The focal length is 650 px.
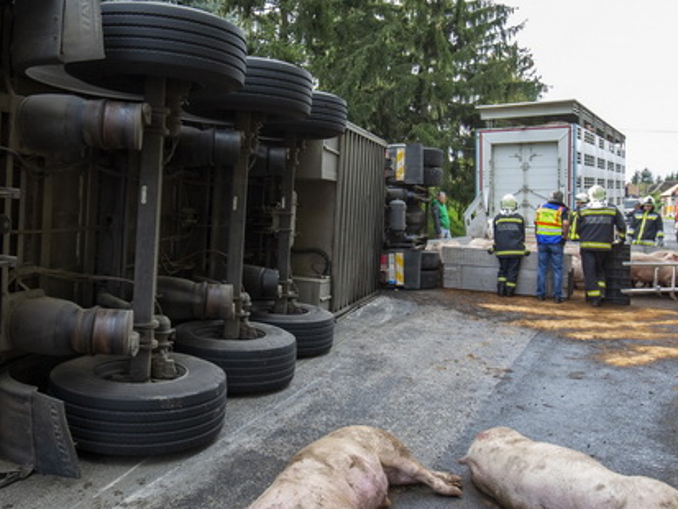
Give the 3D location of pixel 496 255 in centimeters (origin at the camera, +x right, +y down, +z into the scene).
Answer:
(253, -2, 1116)

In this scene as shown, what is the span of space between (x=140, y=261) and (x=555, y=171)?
42.5ft

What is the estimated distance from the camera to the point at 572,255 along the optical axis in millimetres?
11649

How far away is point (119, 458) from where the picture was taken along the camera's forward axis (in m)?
3.68

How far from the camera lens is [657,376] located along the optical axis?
20.8 feet

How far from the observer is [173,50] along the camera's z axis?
3520 millimetres

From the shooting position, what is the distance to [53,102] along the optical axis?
145 inches

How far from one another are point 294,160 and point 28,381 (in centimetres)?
325

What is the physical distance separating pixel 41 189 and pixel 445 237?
38.8ft

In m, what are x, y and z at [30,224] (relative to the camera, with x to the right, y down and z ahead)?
(-2.06, -0.20, 4.13)

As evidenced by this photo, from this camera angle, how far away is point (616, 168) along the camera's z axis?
21387 mm

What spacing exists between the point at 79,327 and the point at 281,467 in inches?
55.7

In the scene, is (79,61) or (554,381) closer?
(79,61)

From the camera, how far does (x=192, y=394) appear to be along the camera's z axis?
12.4 ft

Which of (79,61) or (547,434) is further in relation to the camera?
(547,434)

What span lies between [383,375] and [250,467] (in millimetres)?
2364

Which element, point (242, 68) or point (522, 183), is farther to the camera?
point (522, 183)

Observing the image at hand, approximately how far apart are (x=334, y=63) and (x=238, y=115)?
12387mm

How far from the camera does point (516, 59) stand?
2351cm

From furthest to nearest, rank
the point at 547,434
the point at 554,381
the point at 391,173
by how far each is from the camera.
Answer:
1. the point at 391,173
2. the point at 554,381
3. the point at 547,434

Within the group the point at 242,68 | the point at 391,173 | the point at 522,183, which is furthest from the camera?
the point at 522,183

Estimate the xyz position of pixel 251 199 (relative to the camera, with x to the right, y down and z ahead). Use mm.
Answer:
(-1019, -639, 7357)

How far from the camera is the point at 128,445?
3.62 metres
